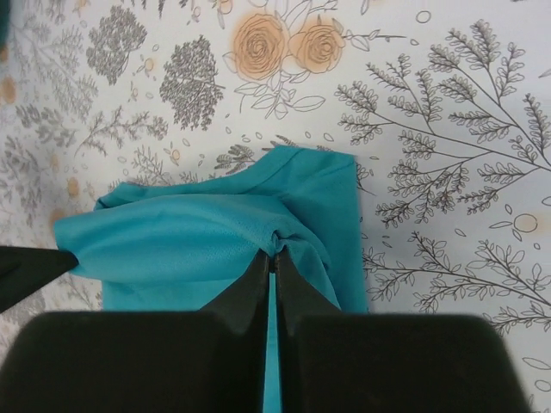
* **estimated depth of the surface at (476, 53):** 15.5 cm
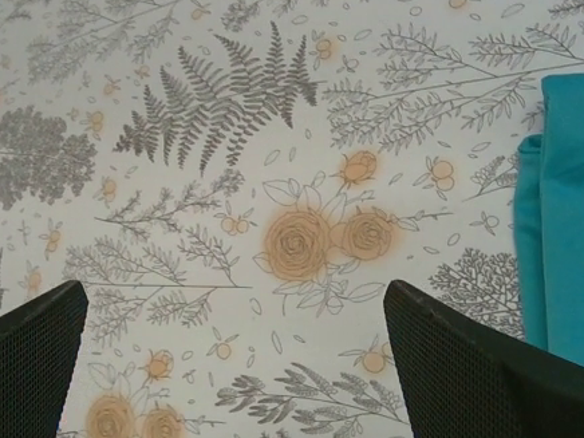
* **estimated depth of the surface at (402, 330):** 13.8 cm
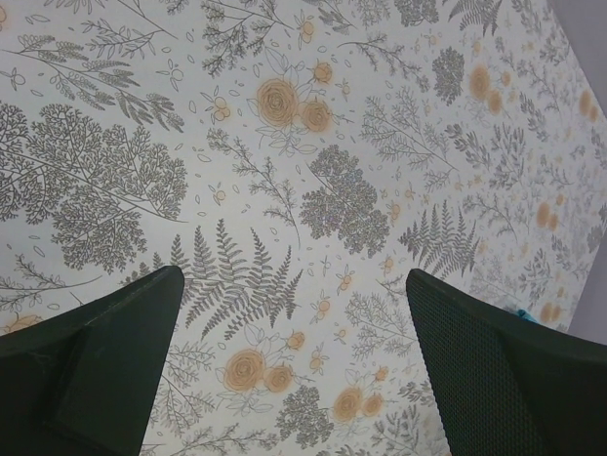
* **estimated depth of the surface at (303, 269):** 36.3 cm
